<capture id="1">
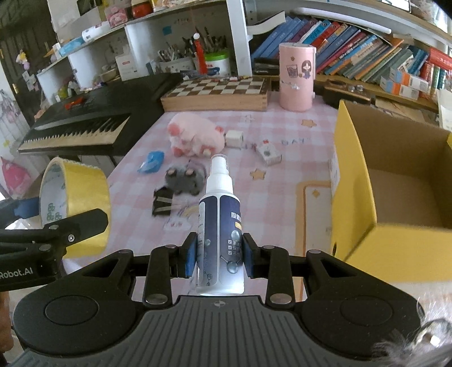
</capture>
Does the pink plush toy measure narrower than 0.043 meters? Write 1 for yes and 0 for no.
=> 0
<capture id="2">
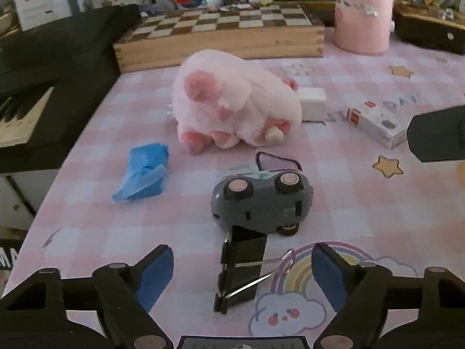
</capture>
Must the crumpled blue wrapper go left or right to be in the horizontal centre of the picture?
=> right
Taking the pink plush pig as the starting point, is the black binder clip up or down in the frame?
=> down
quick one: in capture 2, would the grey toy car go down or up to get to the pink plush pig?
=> up
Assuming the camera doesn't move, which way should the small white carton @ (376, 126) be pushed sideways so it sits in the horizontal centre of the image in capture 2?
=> left
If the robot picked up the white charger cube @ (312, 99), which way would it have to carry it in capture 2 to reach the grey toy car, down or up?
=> down
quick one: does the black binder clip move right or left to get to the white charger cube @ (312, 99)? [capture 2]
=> right
